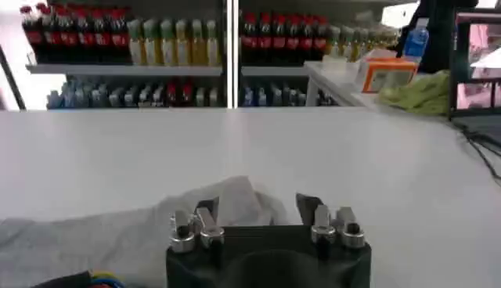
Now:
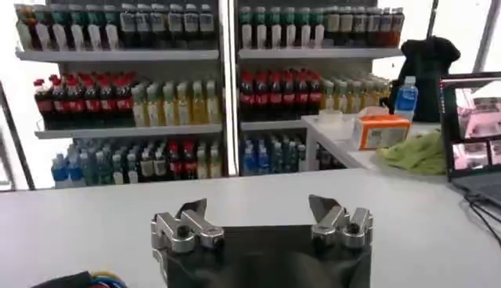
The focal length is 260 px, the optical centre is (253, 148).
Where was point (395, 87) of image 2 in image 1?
[405, 31]
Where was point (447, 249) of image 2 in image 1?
[441, 172]
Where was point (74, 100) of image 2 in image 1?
[66, 32]
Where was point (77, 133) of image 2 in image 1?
[70, 68]
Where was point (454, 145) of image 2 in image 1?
[459, 86]
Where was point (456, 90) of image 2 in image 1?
[472, 26]
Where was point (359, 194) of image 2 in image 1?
[360, 127]
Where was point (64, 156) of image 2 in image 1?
[59, 93]
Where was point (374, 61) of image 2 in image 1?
[385, 9]
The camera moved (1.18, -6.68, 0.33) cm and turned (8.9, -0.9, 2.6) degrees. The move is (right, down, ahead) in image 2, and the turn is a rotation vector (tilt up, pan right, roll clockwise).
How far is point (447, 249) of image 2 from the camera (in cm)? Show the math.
Match in image 1: (441, 172)
Lens distortion: small
Without the rotation = (441, 172) rotated by (-8.9, 0.9, -2.6) degrees = (454, 205)
Parallax in y = 205 - 249 = -44 px
Pixels from centre = 205 - 148 = 57 px
Depth = (focal length * move down - pixels from centre * move ahead) / parallax = (260 * (-6.68) - 57 * 0.33) / (-44) = (-1736.8 - 18.81) / (-44) = -1755.61 / (-44) = 39.9 cm
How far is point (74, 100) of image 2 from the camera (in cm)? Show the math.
Match in image 1: (66, 32)
Lens distortion: small
Without the rotation = (66, 32) rotated by (-8.9, 0.9, -2.6) degrees = (78, 86)
Parallax in y = 86 - 100 = -14 px
Pixels from centre = 86 - 148 = -62 px
Depth = (focal length * move down - pixels from centre * move ahead) / parallax = (260 * (-6.68) - (-62) * 0.33) / (-14) = (-1736.8 - (-20.46)) / (-14) = -1716.34 / (-14) = 122.6 cm
